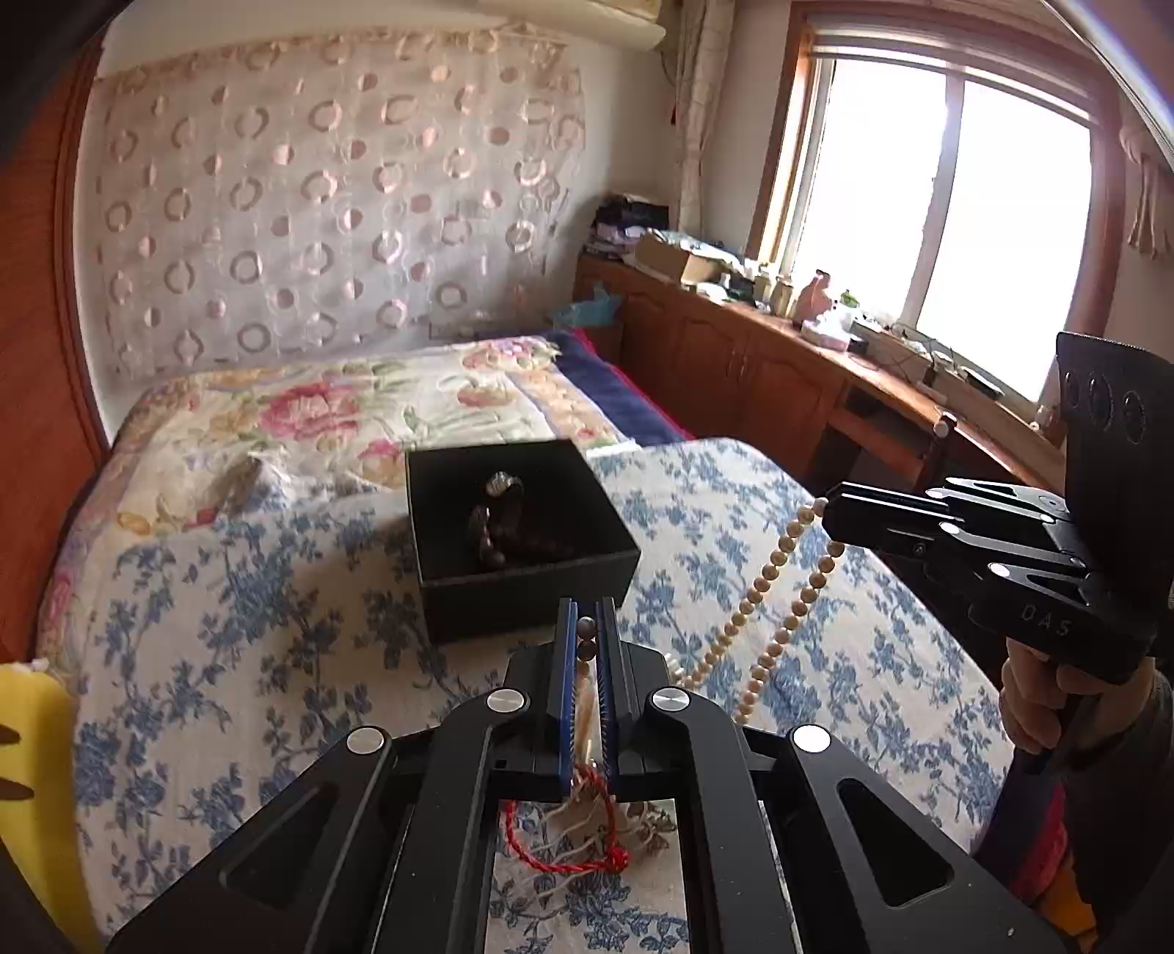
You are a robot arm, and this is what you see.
Query: Which is it in the photo: is the wooden sideboard seen at (731, 369) up or down from the black box seen at (467, 597)?
Result: up
Query: To reach the black box seen at (467, 597), does the wooden sideboard seen at (731, 369) need to go left or right, judging by the image?
Result: left
Query: Where the blue-flowered cloth seen at (246, 641) is the reference, is the wooden sideboard seen at (731, 369) right or left of it in the photo?
Result: right
Query: is the black box seen at (467, 597) less than 340 mm across
(Y/N)
Result: Y
Query: Is the blue-flowered cloth seen at (246, 641) supposed to come closer to the camera or go farther from the camera to get to the wooden sideboard seen at (731, 369)?
Result: farther
